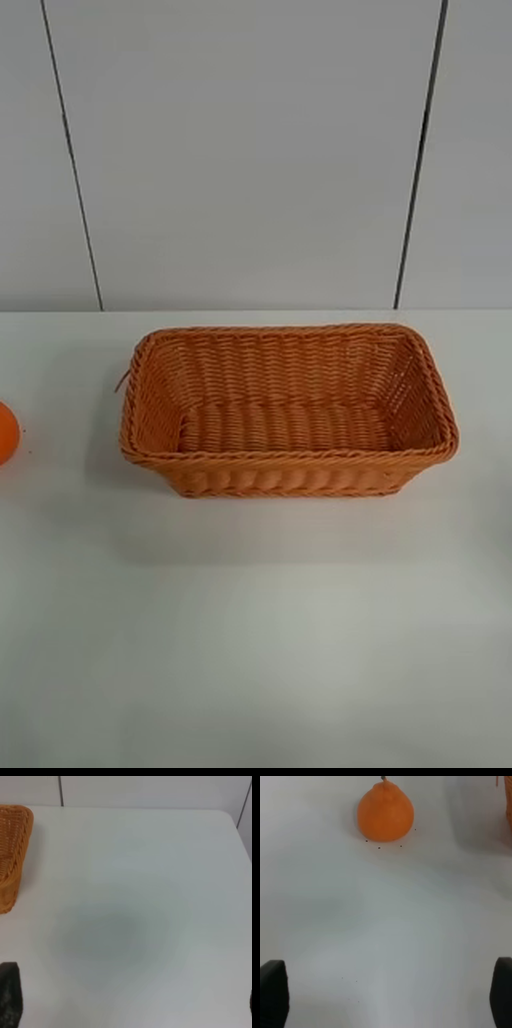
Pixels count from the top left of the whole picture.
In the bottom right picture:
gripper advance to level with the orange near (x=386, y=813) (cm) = 28.3
